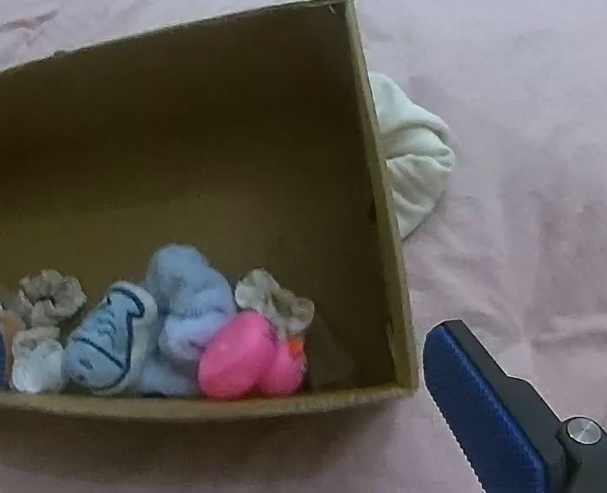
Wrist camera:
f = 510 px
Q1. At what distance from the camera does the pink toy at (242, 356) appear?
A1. 22.2 centimetres

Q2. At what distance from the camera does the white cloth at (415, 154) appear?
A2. 32.1 centimetres

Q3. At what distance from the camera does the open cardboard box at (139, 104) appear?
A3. 29.4 centimetres

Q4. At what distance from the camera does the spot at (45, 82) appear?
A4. 25.7 centimetres

